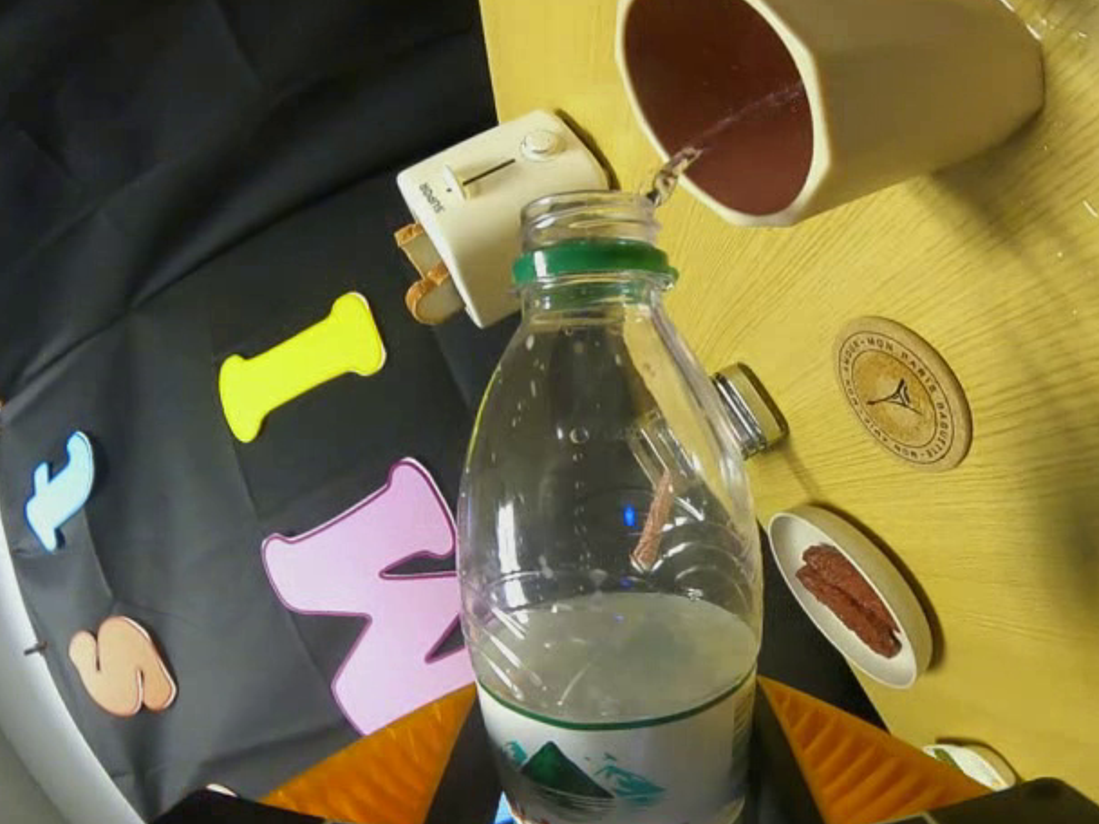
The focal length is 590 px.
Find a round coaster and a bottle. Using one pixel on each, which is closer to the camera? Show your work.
Round coaster: at (899, 393), depth ≈ 27.6 cm
Bottle: at (611, 570), depth ≈ 10.0 cm
Comparison: 10.0 < 27.6
Answer: bottle
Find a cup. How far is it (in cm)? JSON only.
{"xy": [825, 80], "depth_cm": 7.3}
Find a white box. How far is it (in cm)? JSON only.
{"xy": [494, 208], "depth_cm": 41.4}
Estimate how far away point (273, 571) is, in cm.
70.2
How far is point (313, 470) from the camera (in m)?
0.73
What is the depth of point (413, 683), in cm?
65.7
